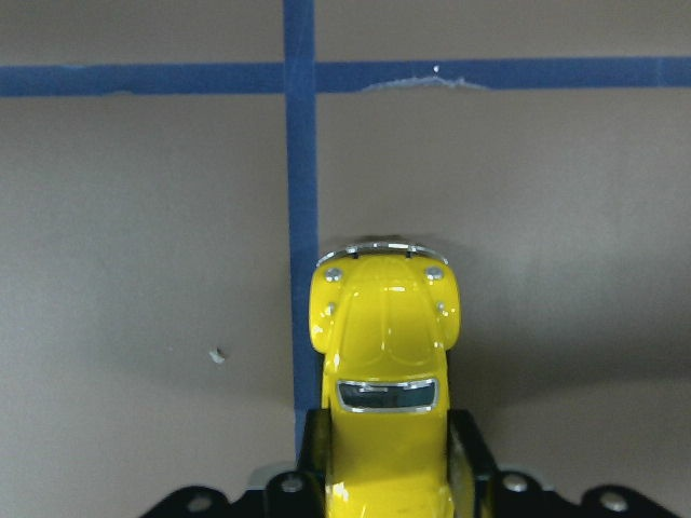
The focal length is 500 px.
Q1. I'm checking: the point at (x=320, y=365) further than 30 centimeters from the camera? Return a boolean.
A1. False

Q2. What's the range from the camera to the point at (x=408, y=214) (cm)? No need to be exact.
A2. Maybe 17 centimeters.

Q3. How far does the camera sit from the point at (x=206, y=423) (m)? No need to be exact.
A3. 0.18 meters, roughly.

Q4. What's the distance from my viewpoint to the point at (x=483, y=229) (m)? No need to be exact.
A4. The camera is 0.17 meters from the point at (x=483, y=229).

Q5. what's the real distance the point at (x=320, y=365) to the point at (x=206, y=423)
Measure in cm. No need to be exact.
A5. Straight line: 5 centimeters.

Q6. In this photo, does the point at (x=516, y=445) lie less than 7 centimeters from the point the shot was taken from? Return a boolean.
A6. False

